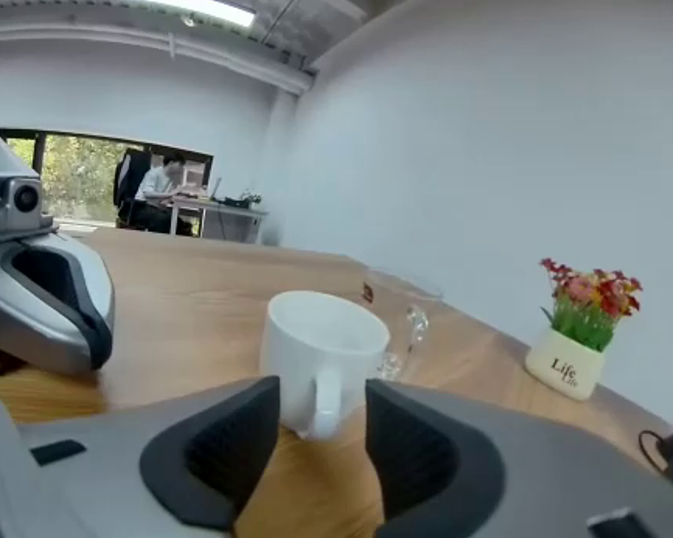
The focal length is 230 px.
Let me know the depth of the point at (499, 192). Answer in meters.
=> Looks like 0.894 meters.
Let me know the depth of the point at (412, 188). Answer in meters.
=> Looks like 1.269 meters.
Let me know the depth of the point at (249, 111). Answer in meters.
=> Looks like 2.601 meters.
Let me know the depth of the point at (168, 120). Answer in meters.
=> Looks like 2.151 meters.
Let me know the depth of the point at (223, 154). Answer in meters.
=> Looks like 2.663 meters.
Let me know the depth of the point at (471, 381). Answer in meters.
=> Looks like 0.254 meters.
